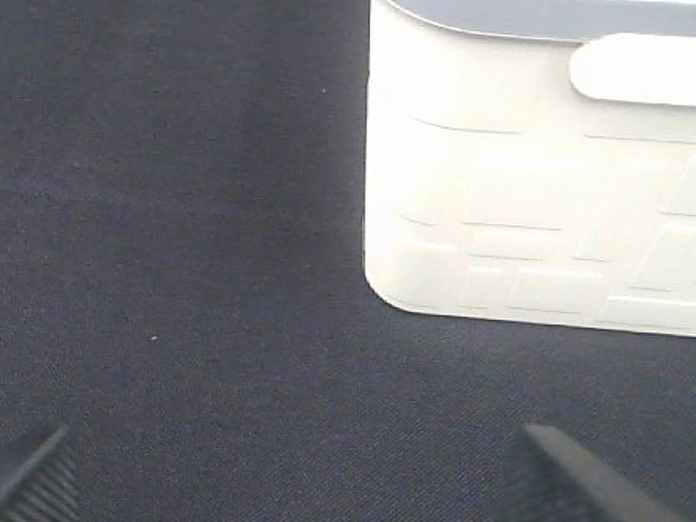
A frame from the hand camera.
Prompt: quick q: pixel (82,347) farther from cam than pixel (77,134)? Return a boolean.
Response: False

